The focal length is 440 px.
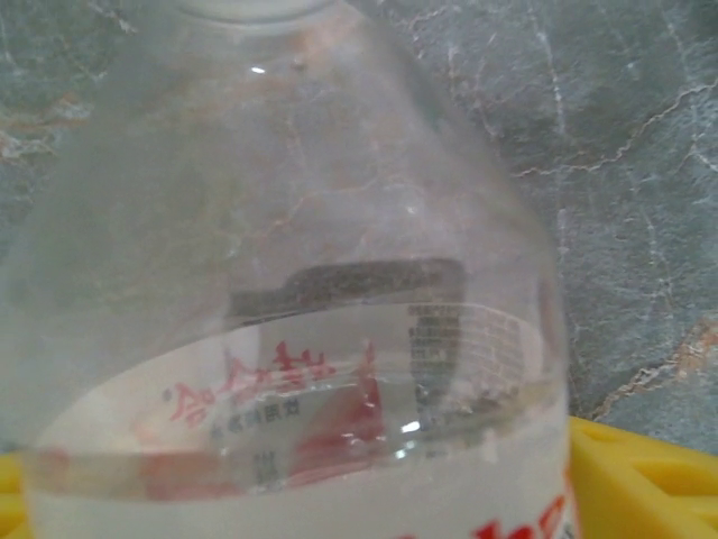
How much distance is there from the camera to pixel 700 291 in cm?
9.8

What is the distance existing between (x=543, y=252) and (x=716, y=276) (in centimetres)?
4.1

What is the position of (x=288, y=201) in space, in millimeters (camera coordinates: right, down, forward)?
(-14, -14, 93)

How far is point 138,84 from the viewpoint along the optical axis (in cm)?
8.9

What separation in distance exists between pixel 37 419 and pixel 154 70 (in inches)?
3.03

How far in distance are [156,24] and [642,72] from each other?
0.336ft

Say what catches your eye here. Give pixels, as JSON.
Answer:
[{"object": "red-and-white label", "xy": [168, 511]}]

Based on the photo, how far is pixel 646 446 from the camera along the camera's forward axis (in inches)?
2.94

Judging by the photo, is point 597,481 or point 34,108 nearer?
point 597,481

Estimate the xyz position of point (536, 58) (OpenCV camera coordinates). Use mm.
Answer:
(39, -45, 93)

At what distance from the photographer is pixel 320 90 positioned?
0.299ft

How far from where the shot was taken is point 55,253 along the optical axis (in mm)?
91

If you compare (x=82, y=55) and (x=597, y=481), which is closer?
(x=597, y=481)

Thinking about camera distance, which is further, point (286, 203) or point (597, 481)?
point (286, 203)

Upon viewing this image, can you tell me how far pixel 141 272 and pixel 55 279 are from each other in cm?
1.8

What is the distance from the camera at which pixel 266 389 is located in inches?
3.31

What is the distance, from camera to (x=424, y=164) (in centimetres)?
9.3

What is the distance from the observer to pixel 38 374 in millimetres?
93
